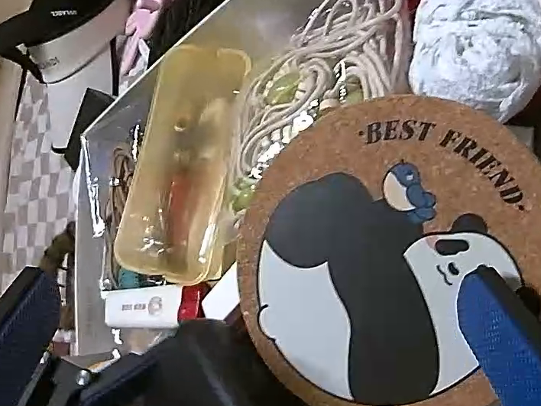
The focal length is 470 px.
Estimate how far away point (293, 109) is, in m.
0.174
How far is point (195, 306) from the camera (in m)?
0.211
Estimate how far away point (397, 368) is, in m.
0.112
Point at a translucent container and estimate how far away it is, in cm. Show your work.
Pixel: (173, 222)
Edges: (164, 277), (197, 47)
Size in the image = sqrt((197 - 164)^2 + (277 - 47)^2) = 232 px
True size: about 12.1 cm
Depth = focal length * true size / size in the image = 470 * 12.1 / 232 = 24.5 cm
